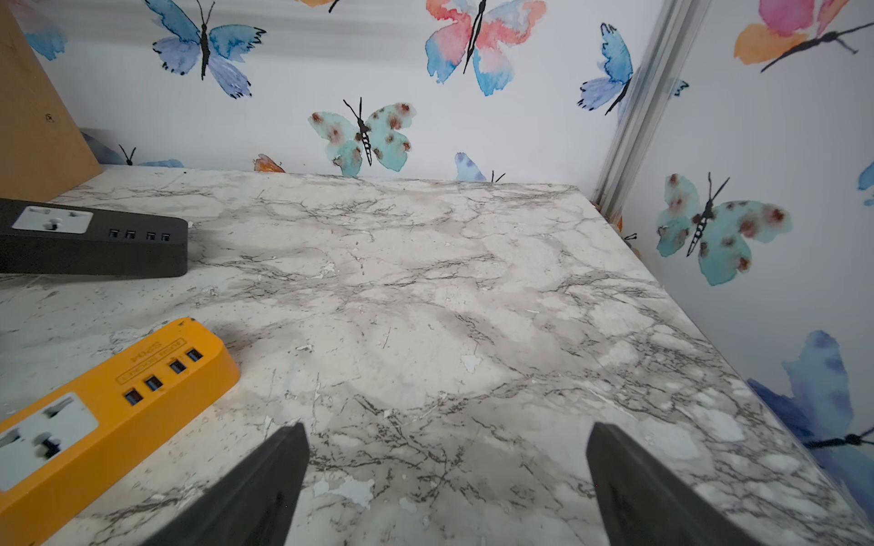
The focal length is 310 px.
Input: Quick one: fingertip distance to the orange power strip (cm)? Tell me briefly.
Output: The distance from the fingertips to the orange power strip is 18.6 centimetres.
